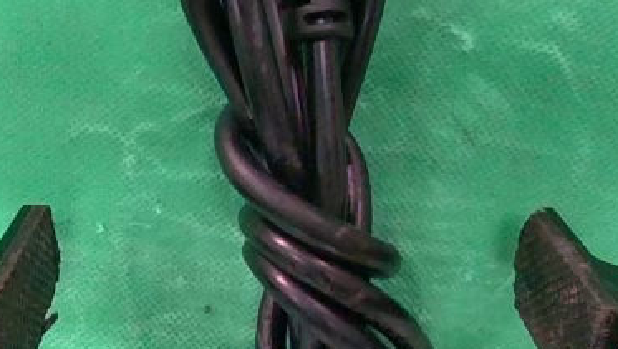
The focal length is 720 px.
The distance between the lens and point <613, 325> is 4.8 inches.
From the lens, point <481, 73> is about 6.1 inches away.
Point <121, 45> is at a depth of 6.2 inches.
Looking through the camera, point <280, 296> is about 5.5 inches away.
